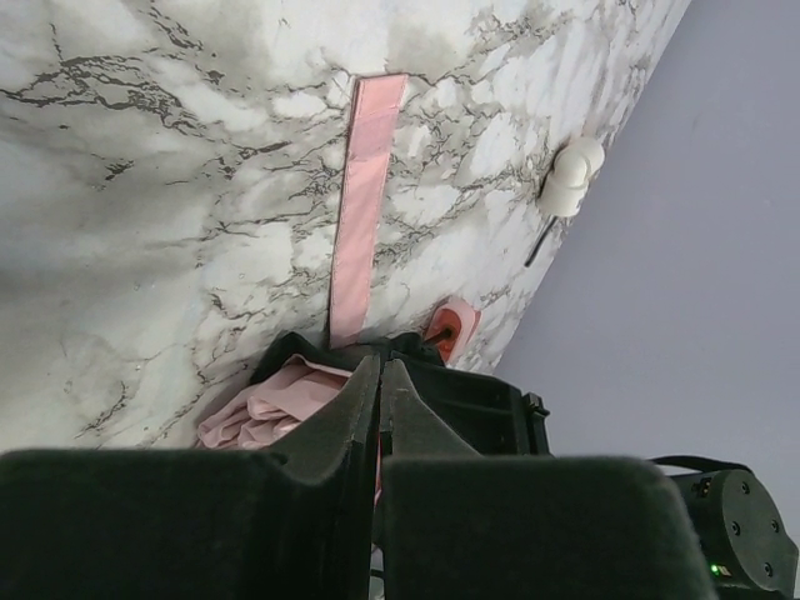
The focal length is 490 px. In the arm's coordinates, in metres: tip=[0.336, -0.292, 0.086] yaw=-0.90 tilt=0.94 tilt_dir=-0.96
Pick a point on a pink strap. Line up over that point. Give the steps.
Pink strap: pixel (379, 94)
Spot straight below the gripper: (229, 268)
Offset right in the image ≈ 0.085 m
Offset up in the image ≈ 0.027 m
Image right, in the arm's axes = (cos(yaw), sin(yaw)) = (cos(-0.90), sin(-0.90)) = (0.622, -0.783)
Image up, in the arm's axes = (-sin(yaw), cos(yaw)) = (0.783, 0.622)
Move = offset right * image right + offset up * image up = 0.085 * (0.622, -0.783) + 0.027 * (0.783, 0.622) = (0.074, -0.050) m
Target = tip + move = (0.336, -0.292) + (0.074, -0.050) = (0.410, -0.342) m
Length of the move = sqrt(0.074^2 + (-0.050)^2) = 0.089 m
Lined up before moving (within 0.02 m)? 0.089 >= 0.02, so no
